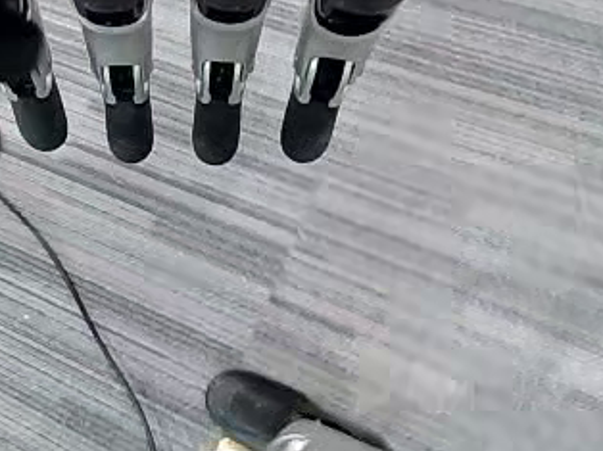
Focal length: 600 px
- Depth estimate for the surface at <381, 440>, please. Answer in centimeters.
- approximately 56 centimeters
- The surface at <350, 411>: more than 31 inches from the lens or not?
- no
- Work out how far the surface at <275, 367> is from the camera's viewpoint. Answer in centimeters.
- approximately 57 centimeters
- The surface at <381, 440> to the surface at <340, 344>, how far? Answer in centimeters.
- approximately 9 centimeters
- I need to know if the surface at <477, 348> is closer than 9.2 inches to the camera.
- no
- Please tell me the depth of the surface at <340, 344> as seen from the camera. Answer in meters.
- approximately 0.58 meters
